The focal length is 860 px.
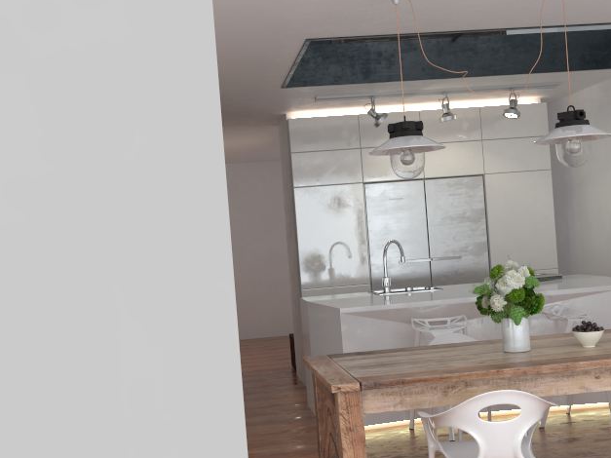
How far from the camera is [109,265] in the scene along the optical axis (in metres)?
1.70

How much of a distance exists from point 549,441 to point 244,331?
7345mm

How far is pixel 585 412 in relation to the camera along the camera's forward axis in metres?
6.03

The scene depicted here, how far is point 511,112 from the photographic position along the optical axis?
23.7ft

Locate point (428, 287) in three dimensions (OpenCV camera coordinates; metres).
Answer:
(0.92, 0.44, 6.49)

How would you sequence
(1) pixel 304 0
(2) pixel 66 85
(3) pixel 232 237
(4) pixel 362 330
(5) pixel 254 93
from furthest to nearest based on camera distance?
(3) pixel 232 237 > (5) pixel 254 93 > (4) pixel 362 330 > (1) pixel 304 0 > (2) pixel 66 85

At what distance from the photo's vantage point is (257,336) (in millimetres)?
12268

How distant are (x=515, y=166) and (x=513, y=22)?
10.2 ft

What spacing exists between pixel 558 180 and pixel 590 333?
4639mm

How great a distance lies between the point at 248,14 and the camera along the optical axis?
14.4 ft

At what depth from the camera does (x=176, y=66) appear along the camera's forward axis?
5.66ft

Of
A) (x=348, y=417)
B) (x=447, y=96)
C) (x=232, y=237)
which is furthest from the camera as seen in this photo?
(x=232, y=237)

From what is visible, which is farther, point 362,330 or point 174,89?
point 362,330

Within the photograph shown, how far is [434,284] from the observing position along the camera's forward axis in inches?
311

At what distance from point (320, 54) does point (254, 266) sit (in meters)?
6.08

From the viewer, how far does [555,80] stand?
23.7 feet

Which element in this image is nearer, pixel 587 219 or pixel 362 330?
pixel 362 330

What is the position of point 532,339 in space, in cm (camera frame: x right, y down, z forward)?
(120, 59, 459)

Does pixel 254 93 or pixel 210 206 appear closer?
pixel 210 206

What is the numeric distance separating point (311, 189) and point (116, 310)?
20.0 ft

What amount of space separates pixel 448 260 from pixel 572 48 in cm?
216

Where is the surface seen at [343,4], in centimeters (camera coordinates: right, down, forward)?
(19, -112, 435)

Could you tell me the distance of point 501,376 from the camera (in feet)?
12.2
